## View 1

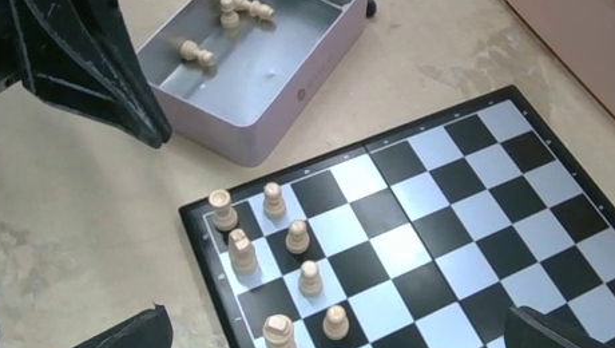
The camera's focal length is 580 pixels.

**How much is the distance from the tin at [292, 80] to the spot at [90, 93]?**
0.147 m

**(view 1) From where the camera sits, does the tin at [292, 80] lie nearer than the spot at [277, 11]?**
yes

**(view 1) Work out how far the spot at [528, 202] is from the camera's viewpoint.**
0.408 m

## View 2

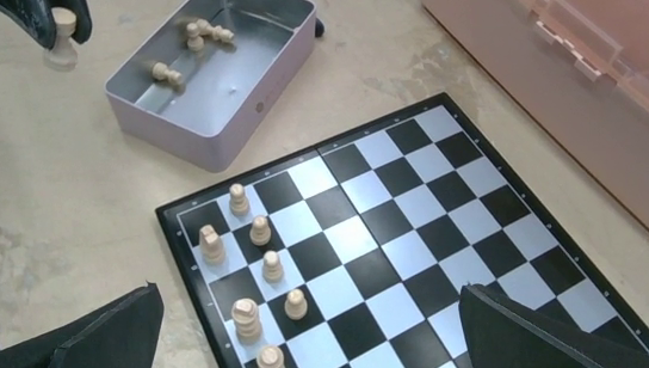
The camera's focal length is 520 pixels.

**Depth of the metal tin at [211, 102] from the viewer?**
0.488 m

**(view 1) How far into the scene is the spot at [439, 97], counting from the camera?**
0.485 m

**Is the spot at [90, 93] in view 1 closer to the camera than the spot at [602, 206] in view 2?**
yes

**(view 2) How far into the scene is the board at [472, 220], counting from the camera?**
0.418 m

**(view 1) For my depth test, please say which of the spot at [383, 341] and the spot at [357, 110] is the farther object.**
the spot at [357, 110]

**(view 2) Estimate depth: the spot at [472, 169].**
0.445 m

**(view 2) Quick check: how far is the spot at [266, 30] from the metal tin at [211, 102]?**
0.112 m

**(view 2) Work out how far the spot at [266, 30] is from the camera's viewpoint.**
0.544 m

